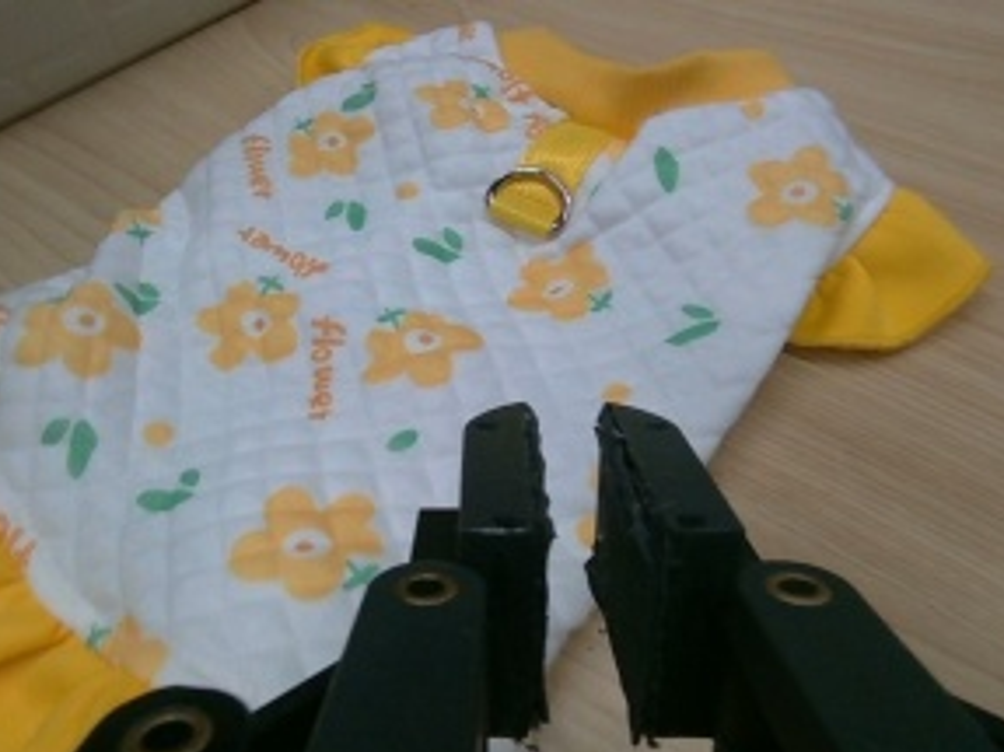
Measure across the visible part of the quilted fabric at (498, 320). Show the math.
Physical size ≈ 23.9 cm
Edges: (61, 615), (824, 102)
Size in pixels = √((824 − 61)² + (615 − 102)²) = 919 px
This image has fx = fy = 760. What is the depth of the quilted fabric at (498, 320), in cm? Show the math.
Distance = focal length × physical size ÷ size in pixels = 760 × 23.9 ÷ 919 = 19.8 cm
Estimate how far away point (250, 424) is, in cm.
18.0
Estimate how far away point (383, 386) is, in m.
0.184
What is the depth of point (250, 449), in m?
0.175
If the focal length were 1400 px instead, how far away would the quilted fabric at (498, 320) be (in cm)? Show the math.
Distance = focal length × physical size ÷ size in pixels = 1400 × 23.9 ÷ 919 = 36.4 cm
